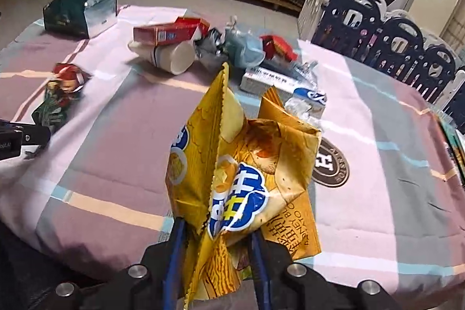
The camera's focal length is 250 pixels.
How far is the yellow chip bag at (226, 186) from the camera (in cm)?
12.2
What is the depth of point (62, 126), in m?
0.257
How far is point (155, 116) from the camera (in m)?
0.300
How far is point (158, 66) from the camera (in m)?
0.340
